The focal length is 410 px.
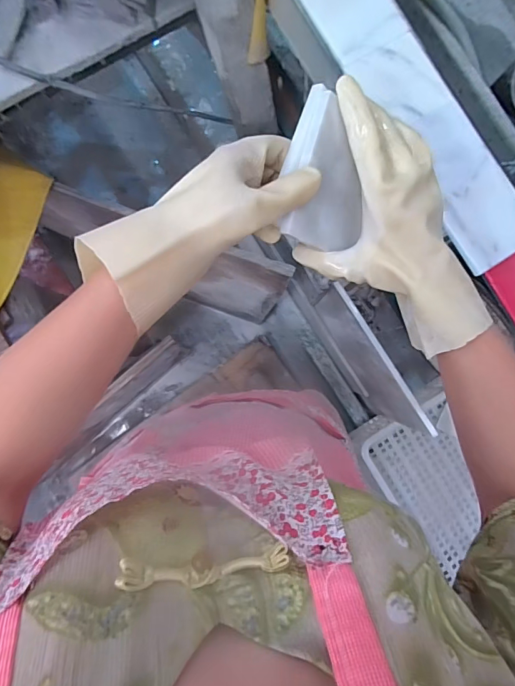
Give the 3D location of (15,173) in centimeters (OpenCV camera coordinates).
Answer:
(-38.2, -26.7, 64.9)

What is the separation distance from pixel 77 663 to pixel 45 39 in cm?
70.3

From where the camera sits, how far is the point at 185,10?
0.573 m

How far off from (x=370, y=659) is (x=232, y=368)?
107.8 centimetres

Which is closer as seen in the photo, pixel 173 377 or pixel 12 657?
pixel 12 657

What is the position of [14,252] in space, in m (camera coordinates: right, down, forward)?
(-0.313, -0.117, 0.527)

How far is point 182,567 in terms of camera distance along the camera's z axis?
0.190 meters

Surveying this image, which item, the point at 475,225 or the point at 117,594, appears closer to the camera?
the point at 117,594

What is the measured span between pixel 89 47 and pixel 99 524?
0.629 m

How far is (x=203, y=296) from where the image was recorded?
1.049 meters

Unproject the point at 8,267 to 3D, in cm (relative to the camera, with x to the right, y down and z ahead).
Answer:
(-30.6, -9.3, 50.5)

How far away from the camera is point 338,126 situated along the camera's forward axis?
0.294 meters

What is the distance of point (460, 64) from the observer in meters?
1.147

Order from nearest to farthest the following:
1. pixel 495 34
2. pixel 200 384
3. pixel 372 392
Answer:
pixel 372 392, pixel 200 384, pixel 495 34

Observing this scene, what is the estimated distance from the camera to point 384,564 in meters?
0.183

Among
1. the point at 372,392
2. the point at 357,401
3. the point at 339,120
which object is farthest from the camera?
the point at 357,401

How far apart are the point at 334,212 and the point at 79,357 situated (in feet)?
0.691

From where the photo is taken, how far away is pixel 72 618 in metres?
0.158

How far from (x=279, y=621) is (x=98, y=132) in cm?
147.1

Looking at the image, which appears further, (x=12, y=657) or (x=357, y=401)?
(x=357, y=401)

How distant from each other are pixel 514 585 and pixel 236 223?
0.872 feet

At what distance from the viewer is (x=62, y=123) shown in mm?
1263

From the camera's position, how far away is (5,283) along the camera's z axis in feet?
1.600
